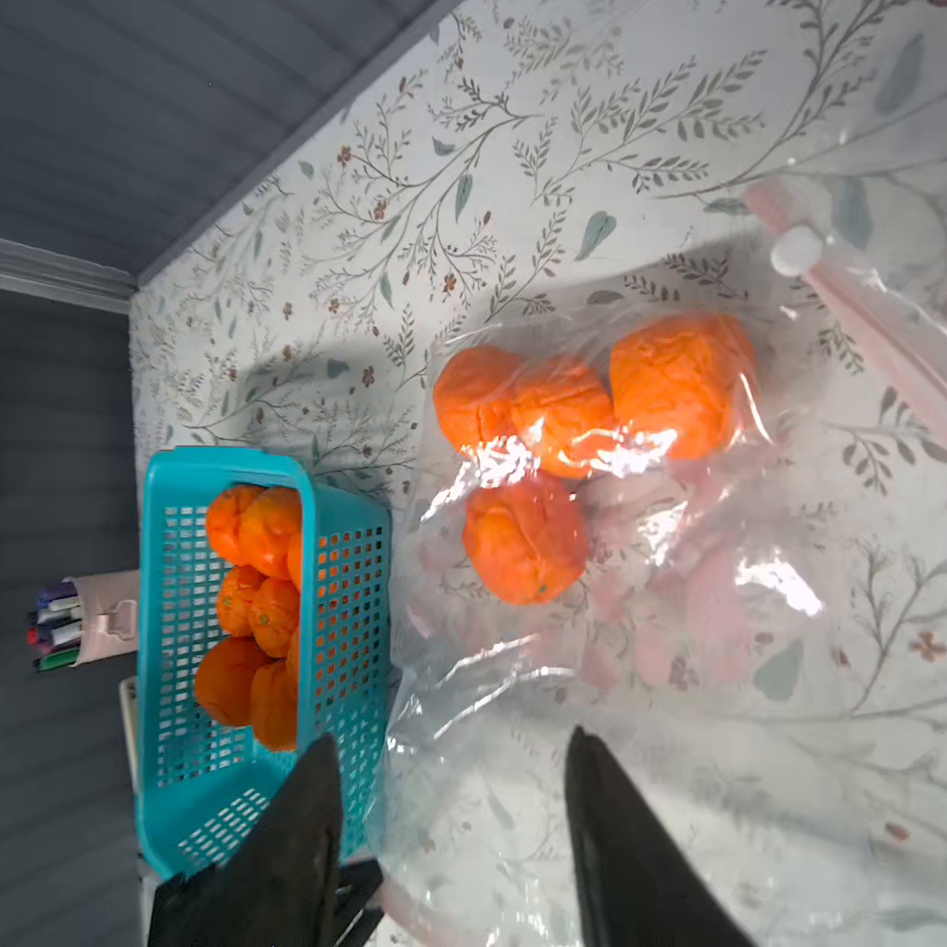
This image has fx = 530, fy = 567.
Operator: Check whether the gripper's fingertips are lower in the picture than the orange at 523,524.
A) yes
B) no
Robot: A) yes
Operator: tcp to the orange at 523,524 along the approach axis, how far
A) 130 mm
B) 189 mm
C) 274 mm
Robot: B) 189 mm
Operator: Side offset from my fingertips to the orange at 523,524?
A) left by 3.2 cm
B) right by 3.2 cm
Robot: B) right by 3.2 cm
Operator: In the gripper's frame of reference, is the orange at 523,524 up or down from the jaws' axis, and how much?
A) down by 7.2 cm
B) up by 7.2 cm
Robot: A) down by 7.2 cm
